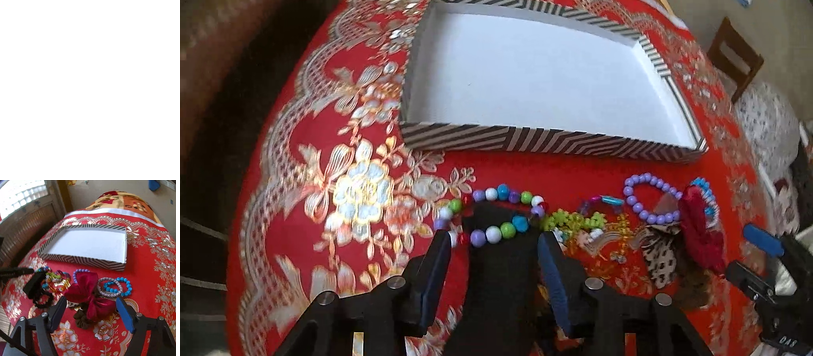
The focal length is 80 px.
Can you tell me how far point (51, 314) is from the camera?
6.7cm

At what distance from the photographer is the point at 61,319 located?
0.549 ft

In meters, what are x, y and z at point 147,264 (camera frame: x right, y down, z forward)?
(0.192, -0.018, 0.221)

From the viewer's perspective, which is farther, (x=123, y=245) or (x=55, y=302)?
(x=123, y=245)

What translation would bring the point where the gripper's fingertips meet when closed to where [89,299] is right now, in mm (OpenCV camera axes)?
(0, 9, 21)

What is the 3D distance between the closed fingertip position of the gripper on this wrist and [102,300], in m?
0.04

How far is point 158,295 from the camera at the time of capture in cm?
15.4

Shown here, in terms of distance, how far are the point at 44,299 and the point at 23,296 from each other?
0.369 feet

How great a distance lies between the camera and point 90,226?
1.226 ft

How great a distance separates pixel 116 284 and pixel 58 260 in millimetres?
205

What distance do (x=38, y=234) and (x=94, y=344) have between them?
754 millimetres

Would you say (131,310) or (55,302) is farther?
(55,302)

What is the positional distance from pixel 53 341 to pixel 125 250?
1.060 feet

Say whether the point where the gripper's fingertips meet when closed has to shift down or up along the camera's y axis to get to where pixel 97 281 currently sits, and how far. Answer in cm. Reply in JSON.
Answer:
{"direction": "up", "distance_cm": 2.1}

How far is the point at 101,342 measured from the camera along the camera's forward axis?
0.395 ft

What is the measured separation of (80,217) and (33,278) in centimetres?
45.2

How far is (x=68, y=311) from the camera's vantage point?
17.7 cm

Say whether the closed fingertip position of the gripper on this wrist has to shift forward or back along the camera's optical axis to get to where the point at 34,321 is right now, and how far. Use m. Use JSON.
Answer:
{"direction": "back", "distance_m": 0.071}

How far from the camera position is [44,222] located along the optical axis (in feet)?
1.88

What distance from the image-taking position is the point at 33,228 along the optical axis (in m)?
0.49

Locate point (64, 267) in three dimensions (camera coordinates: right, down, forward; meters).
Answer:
(-0.077, -0.003, 0.266)

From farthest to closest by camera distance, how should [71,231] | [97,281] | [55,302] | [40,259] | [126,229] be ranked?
[71,231] > [126,229] > [40,259] > [55,302] > [97,281]

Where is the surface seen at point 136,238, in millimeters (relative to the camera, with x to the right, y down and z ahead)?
(209, -135, 310)

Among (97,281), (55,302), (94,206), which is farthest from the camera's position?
(94,206)

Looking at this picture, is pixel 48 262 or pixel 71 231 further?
pixel 71 231

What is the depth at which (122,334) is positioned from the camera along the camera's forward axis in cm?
12.3

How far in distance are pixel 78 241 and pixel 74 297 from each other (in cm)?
25.7
